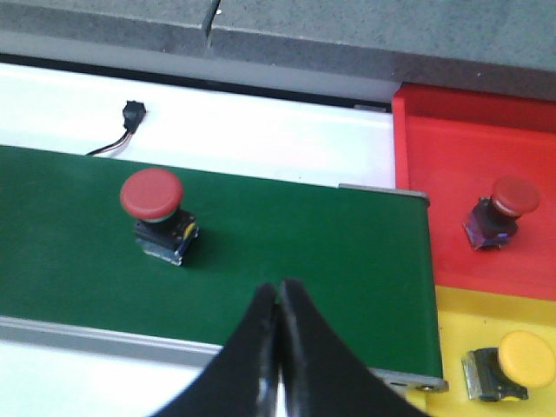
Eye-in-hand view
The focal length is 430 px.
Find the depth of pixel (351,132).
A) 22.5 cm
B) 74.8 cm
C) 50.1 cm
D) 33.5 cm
C)
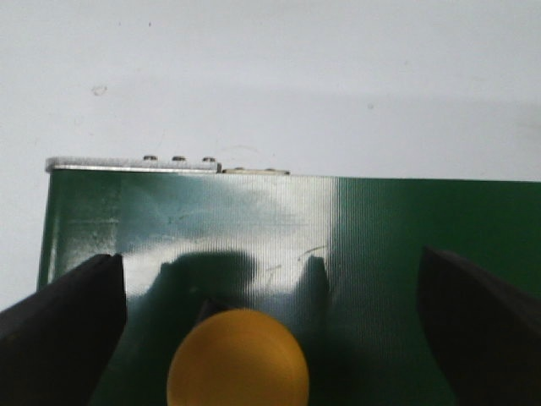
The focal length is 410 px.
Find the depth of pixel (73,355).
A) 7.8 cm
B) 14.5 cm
A)
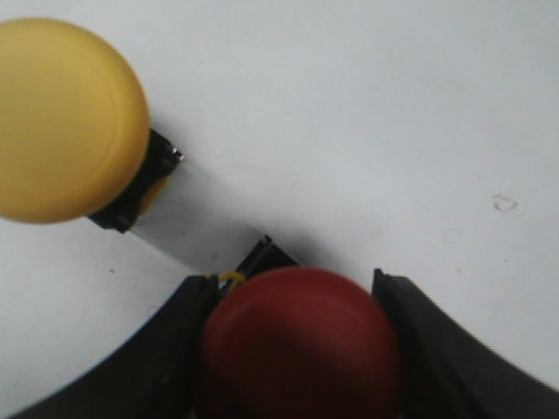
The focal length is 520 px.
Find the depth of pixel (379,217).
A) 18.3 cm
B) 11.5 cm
A)
